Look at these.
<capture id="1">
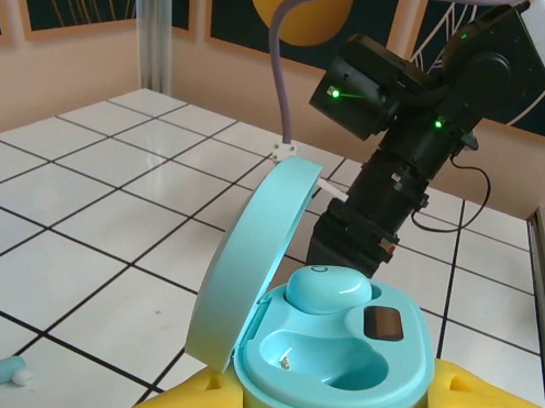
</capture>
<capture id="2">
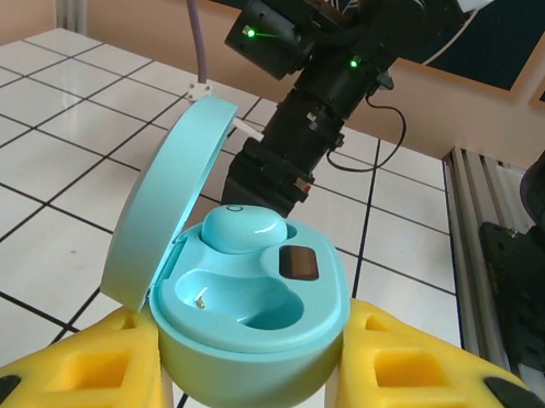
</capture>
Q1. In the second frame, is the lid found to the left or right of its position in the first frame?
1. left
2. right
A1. 1

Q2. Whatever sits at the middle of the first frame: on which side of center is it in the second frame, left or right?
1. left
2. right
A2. 1

